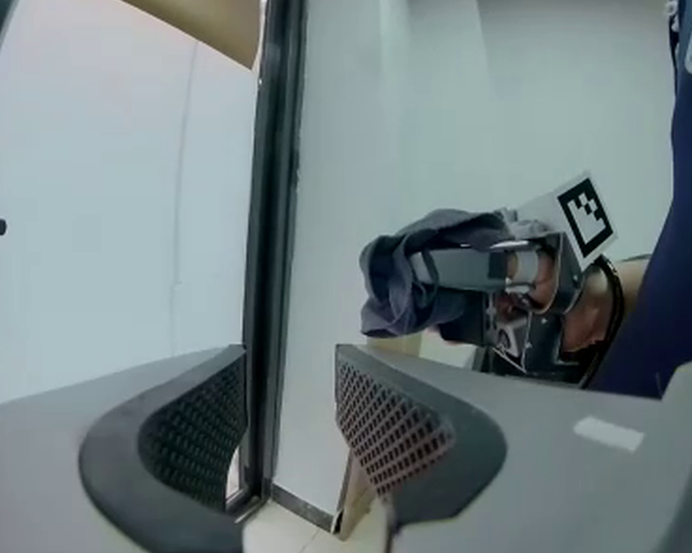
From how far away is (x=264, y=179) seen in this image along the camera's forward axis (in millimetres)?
816

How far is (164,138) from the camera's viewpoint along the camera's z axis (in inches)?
19.13

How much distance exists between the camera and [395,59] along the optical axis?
0.823 m

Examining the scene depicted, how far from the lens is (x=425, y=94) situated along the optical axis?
116.0cm

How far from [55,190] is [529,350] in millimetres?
674

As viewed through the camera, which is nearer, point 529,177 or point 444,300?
point 444,300

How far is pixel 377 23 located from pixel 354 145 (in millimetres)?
437

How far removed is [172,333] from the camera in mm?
622

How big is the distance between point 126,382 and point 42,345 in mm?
552

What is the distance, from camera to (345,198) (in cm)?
86.1

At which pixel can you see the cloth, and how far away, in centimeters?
(386, 298), 20.7 centimeters

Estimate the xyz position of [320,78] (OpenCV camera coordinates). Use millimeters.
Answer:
(-62, -660, 803)

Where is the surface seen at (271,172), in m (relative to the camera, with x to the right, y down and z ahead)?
(-0.231, -0.330, 0.835)

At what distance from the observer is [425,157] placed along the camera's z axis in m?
1.232

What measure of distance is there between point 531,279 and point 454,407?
174 mm

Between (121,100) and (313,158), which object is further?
(313,158)

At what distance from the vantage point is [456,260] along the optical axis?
0.673 ft

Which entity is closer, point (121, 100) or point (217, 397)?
point (217, 397)
